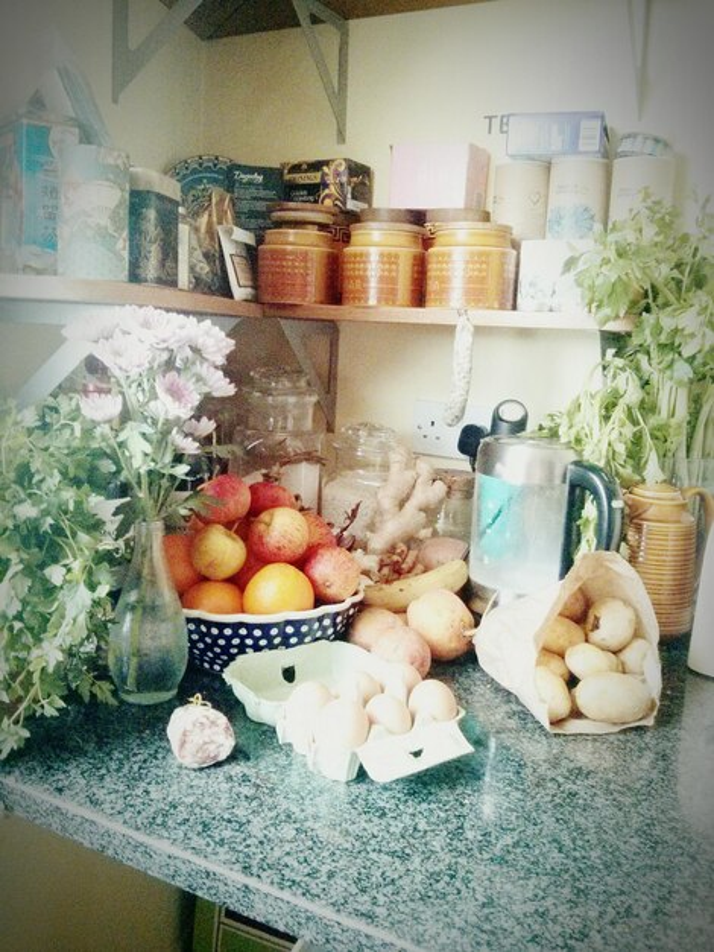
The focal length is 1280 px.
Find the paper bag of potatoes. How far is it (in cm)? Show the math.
Position in the image: (579, 650)
Edges: (474, 644), (658, 653)
Size in the image = sqrt((658 - 474)^2 + (653 - 644)^2) = 184 px
Actual size: about 20.5 cm
Depth = focal length * actual size / size in the image = 1280 * 20.5 / 184 = 142.6 cm
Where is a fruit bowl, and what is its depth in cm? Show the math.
Position in the image: (262, 631)
Edges: (189, 644), (356, 613)
Size in the image = sqrt((356 - 189)^2 + (644 - 613)^2) = 170 px
Actual size: about 19.1 cm
Depth = focal length * actual size / size in the image = 1280 * 19.1 / 170 = 143.8 cm
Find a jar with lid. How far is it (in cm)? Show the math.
Position in the image: (280, 434)
Edges: (268, 367), (301, 504)
Size in the image = sqrt((301 - 268)^2 + (504 - 367)^2) = 141 px
Actual size: about 20.6 cm
Depth = focal length * actual size / size in the image = 1280 * 20.6 / 141 = 187.0 cm
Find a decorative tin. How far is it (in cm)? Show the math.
Position in the image: (93, 213)
Edges: (93, 146), (94, 277)
Size in the image = sqrt((94 - 93)^2 + (277 - 146)^2) = 131 px
Actual size: about 14.4 cm
Depth = focal length * actual size / size in the image = 1280 * 14.4 / 131 = 140.7 cm
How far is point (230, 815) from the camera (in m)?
1.207
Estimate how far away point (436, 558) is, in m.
1.682
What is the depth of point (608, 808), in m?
1.248
